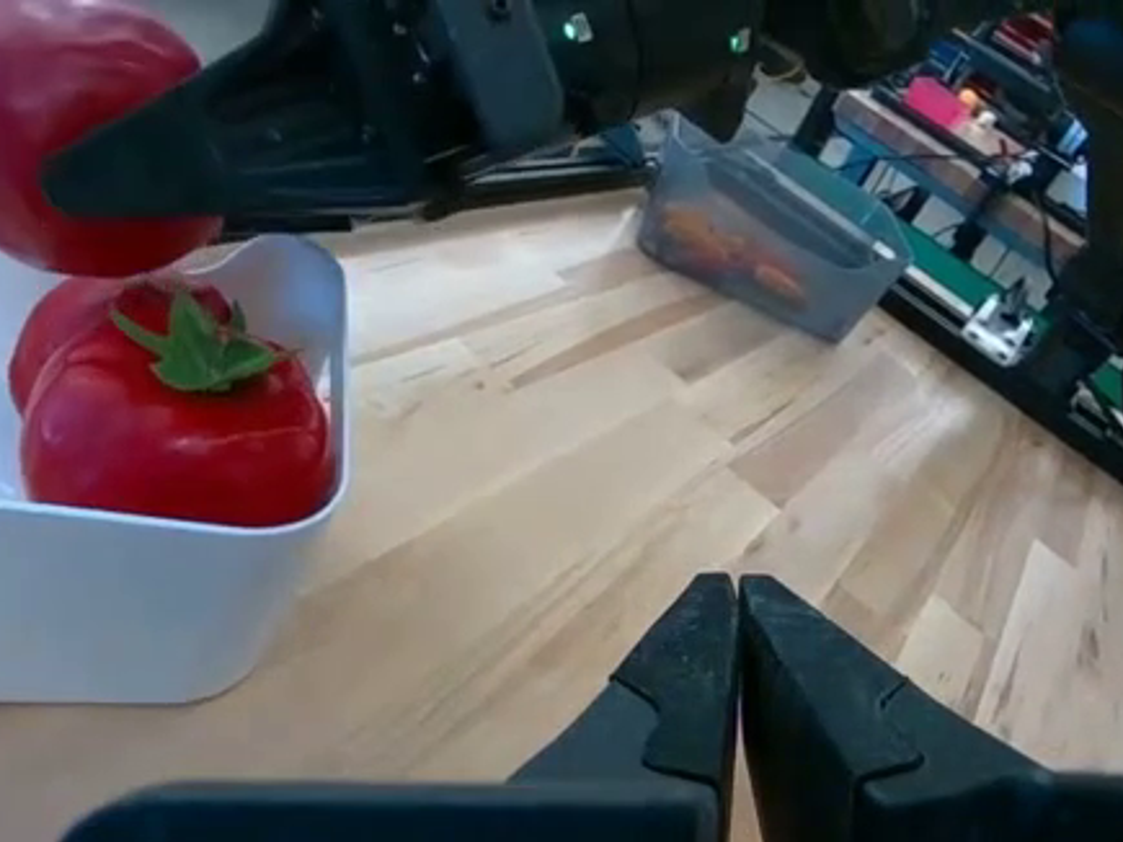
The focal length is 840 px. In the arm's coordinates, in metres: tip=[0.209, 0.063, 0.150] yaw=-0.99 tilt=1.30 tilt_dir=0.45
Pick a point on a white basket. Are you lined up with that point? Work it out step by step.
White basket: at (68, 579)
Going straight down, the gripper lands: below the picture
Offset right in the picture ~ -0.108 m
Offset up in the picture ~ 0.054 m
Picture right, in the arm's axes = (cos(yaw), sin(yaw)) = (cos(-0.99), sin(-0.99)) = (0.549, -0.836)
Picture up, in the arm's axes = (-sin(yaw), cos(yaw)) = (0.836, 0.549)
Move = offset right * picture right + offset up * picture up = -0.108 * (0.549, -0.836) + 0.054 * (0.836, 0.549) = (-0.014, 0.120) m
Goal = tip + move = (0.209, 0.063) + (-0.014, 0.120) = (0.195, 0.183) m
Length of the move = sqrt((-0.014)**2 + 0.120**2) = 0.121 m
Lined up (within 0.02 m)? 0.121 >= 0.02, so no
